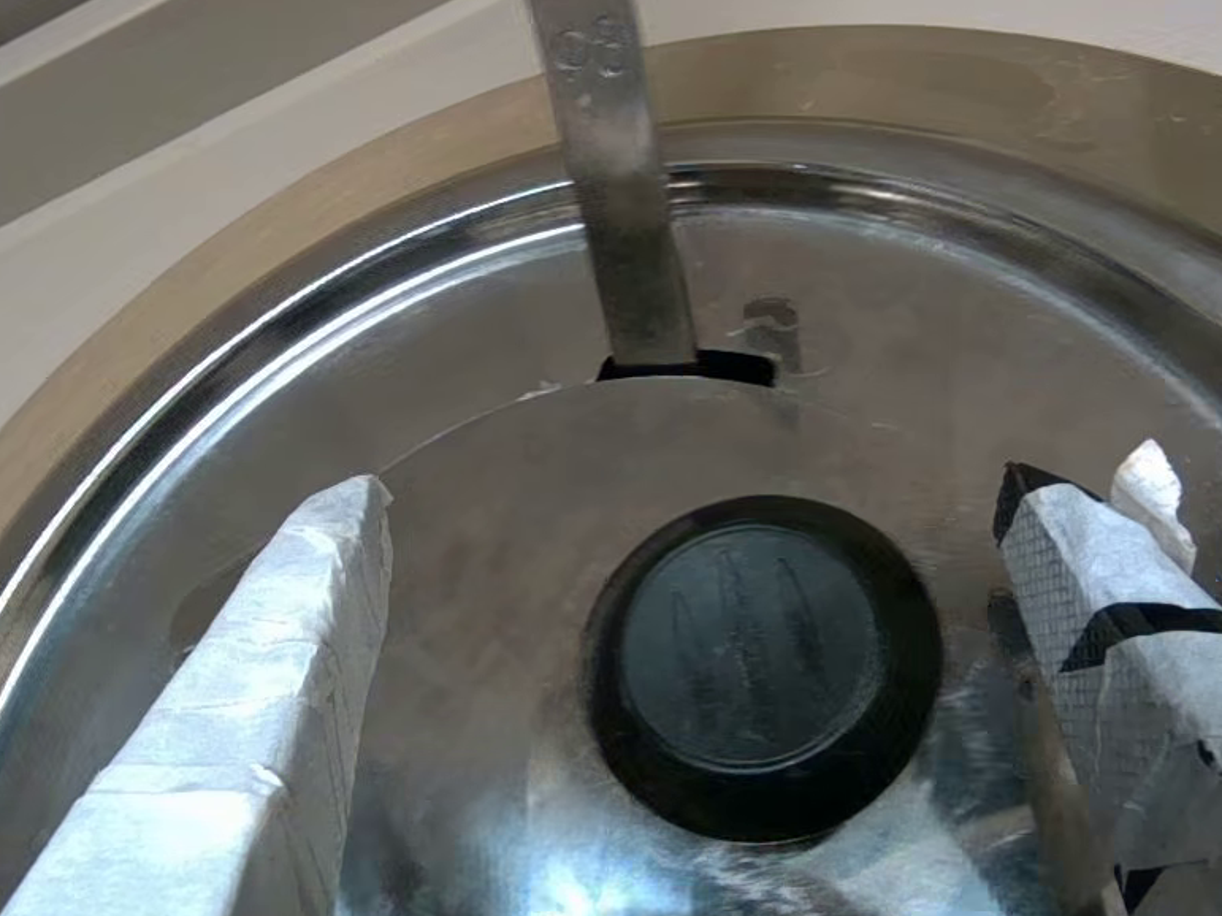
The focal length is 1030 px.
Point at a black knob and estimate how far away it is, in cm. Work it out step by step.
Position in the image: (764, 661)
Opposite edges: (763, 496), (763, 843)
Size in the image = 843 - 496 = 347 px
Actual size ≈ 4.3 cm
Distance from the camera = focal length * actual size / size in the image = 1030 * 4.3 / 347 = 12.8 cm
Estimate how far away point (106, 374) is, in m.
0.21
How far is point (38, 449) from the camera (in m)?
0.20
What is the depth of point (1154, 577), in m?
0.10
